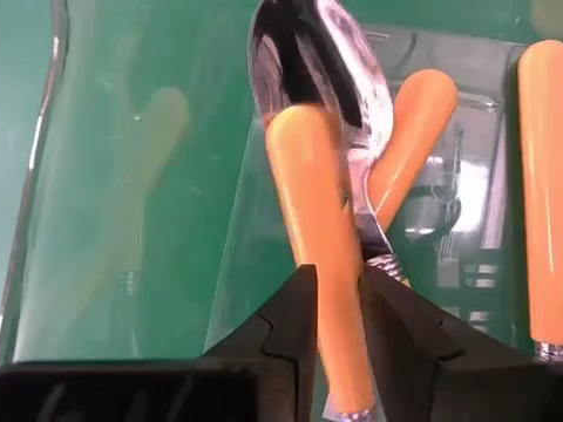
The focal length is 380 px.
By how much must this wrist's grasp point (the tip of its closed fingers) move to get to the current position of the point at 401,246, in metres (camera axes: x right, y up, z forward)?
(0.026, 0.008, 0.023)

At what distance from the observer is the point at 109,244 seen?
0.509 feet

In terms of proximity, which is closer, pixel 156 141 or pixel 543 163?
pixel 543 163

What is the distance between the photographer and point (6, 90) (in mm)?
165

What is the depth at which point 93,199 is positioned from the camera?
6.16 inches

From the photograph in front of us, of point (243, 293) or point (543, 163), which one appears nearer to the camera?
point (543, 163)

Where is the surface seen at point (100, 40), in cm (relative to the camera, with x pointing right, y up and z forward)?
(-7.2, 6.8, 15.7)

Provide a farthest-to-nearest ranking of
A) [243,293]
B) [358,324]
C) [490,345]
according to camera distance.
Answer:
[243,293]
[358,324]
[490,345]

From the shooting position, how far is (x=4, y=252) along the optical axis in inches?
6.47

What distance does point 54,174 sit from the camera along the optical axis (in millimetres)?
160

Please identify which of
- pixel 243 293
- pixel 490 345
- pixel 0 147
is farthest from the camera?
pixel 0 147

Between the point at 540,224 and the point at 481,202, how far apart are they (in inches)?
0.75

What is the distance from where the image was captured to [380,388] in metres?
0.08

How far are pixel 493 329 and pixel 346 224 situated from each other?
0.07 m

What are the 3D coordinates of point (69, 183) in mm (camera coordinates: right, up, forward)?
(-85, 11, 159)

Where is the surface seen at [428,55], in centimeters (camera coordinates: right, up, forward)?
(5.2, 5.5, 13.1)

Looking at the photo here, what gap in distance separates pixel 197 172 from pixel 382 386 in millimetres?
101

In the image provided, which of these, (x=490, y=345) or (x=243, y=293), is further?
(x=243, y=293)

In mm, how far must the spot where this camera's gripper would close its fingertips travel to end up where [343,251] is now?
9

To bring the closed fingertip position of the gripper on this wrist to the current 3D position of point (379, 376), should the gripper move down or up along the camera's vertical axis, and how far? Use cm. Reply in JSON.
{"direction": "down", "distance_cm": 1.8}

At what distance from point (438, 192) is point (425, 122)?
2.6cm

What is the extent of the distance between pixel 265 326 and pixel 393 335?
0.085 feet

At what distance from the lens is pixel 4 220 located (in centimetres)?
16.4

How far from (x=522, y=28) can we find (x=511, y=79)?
1.8 centimetres

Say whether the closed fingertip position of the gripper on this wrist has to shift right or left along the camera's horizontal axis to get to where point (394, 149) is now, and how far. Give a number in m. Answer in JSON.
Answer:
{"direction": "right", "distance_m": 0.019}

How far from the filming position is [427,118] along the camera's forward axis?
0.12m

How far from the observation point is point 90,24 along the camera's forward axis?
15.8 cm
